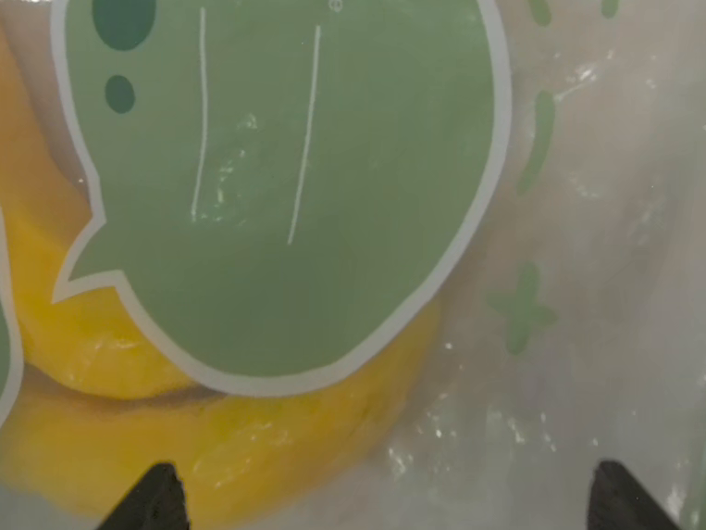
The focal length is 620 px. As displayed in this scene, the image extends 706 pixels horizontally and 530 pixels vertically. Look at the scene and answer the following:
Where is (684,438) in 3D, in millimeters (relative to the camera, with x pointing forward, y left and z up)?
(129, -67, -32)

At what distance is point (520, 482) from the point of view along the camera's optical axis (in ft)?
0.48

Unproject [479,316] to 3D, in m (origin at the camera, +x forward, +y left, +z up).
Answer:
(0.146, -0.029, -0.010)

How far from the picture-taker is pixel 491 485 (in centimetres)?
14.9

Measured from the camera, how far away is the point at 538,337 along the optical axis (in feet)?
0.46

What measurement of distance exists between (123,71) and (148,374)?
0.225 ft

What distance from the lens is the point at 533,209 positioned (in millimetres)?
138

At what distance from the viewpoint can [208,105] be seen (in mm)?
140

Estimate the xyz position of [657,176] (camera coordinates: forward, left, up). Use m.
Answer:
(0.125, -0.064, 0.017)

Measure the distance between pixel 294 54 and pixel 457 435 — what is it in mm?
89

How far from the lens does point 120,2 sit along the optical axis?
0.14 meters

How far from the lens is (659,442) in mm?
131

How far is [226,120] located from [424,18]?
0.05m

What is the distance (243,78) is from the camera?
0.447 feet

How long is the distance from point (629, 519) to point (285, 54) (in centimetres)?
10.1

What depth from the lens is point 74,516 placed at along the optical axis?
21.2 cm

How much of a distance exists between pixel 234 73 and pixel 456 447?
95 millimetres
